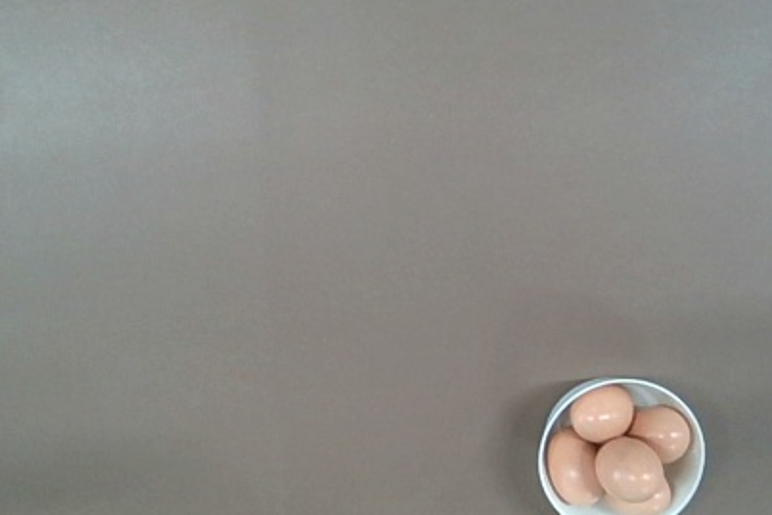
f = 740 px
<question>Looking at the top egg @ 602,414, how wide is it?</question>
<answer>The estimated width of the top egg @ 602,414 is 4.6 cm.</answer>
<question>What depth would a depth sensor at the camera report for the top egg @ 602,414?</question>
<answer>From where the picture was taken, the top egg @ 602,414 is about 51.7 cm away.</answer>
